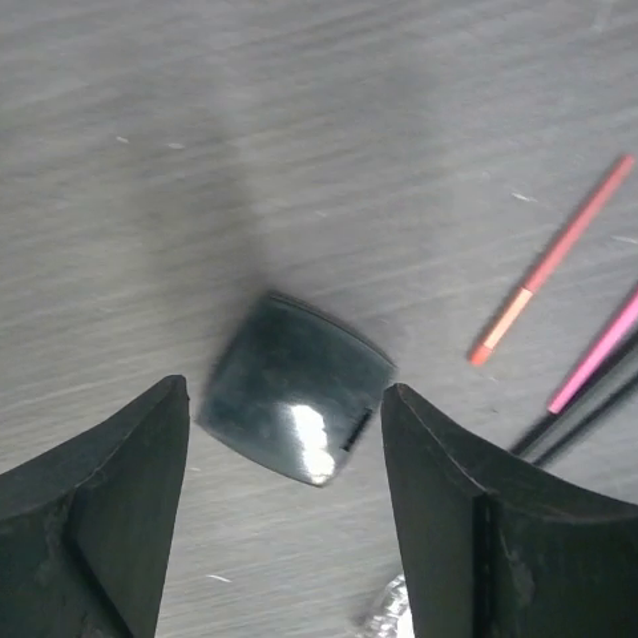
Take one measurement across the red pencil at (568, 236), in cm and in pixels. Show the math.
Physical size: about 10.6 cm
Opposite edges: (471, 363), (630, 156)
Size in pixels = sqrt((630 - 471)^2 + (363 - 156)^2) = 261 px
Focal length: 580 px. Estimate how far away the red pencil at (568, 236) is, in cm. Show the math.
Distance from the camera = focal length * physical size / size in pixels = 580 * 10.6 / 261 = 23.6 cm
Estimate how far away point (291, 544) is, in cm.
26.9
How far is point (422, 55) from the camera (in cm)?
22.5
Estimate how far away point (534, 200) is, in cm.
23.7
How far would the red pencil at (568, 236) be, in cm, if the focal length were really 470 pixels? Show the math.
Distance from the camera = focal length * physical size / size in pixels = 470 * 10.6 / 261 = 19.1 cm
